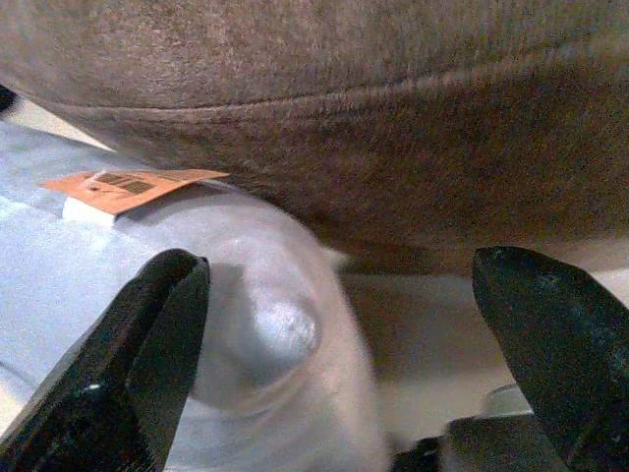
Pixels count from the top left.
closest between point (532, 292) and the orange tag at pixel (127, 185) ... point (532, 292)
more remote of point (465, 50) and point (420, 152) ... point (420, 152)
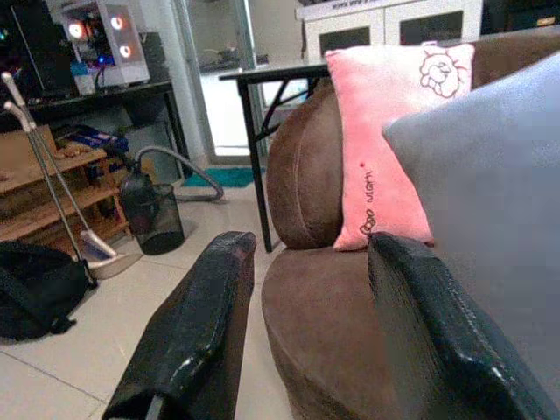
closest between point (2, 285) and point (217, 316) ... point (217, 316)
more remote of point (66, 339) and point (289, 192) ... point (66, 339)
